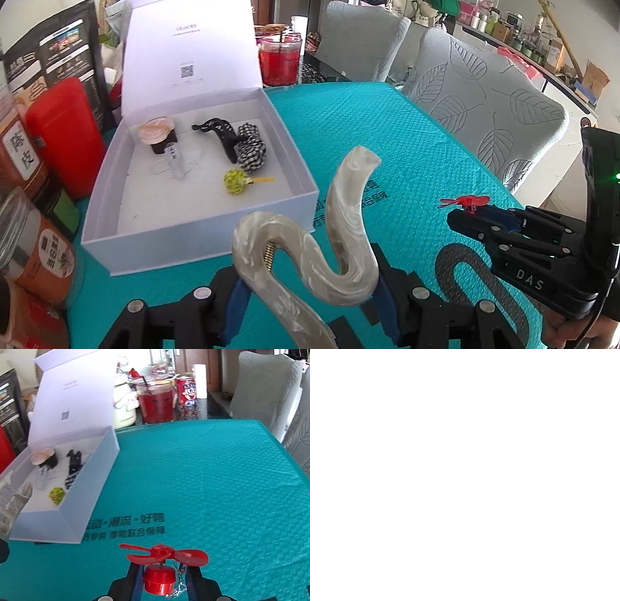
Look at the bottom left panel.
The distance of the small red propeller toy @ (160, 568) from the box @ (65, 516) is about 5.5 inches.
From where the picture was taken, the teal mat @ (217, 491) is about 10.1 inches away.
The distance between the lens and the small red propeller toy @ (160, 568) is 4.1 inches.
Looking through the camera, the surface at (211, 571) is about 6.6 inches away.
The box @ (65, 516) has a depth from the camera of 7.9 inches.
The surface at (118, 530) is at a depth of 8.9 inches.
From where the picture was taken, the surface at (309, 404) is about 13.9 inches away.
